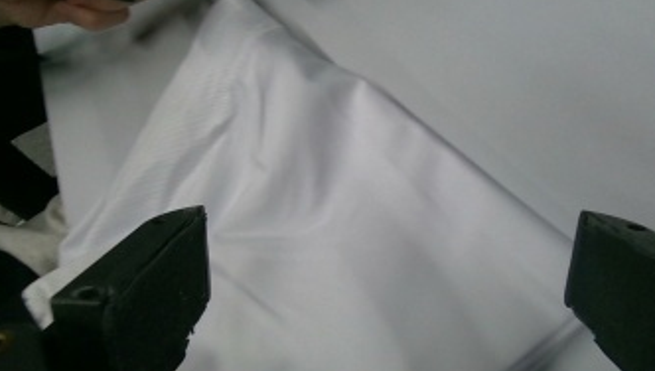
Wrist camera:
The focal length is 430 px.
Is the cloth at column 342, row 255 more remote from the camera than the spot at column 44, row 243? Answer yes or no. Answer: no
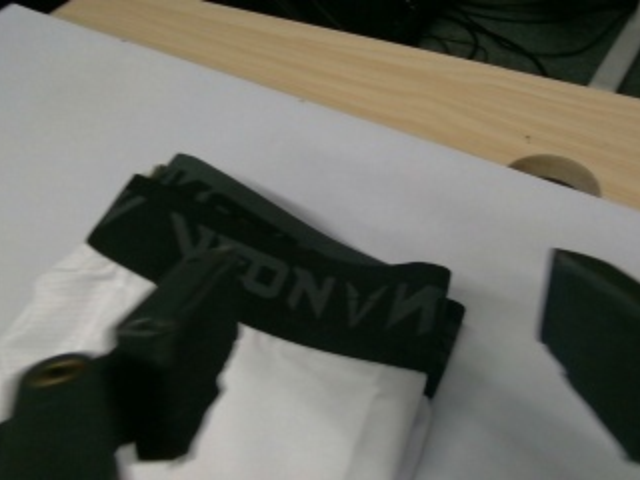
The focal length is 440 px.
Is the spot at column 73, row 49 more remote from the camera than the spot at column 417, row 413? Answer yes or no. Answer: yes
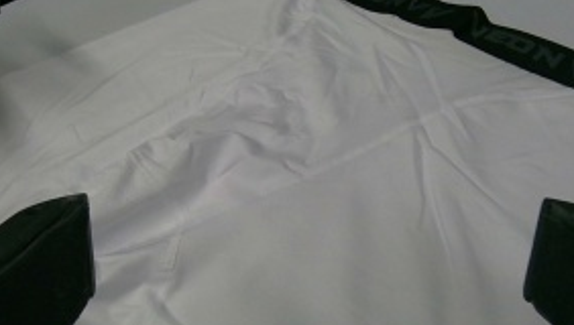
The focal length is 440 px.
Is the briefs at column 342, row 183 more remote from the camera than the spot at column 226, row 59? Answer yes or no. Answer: no
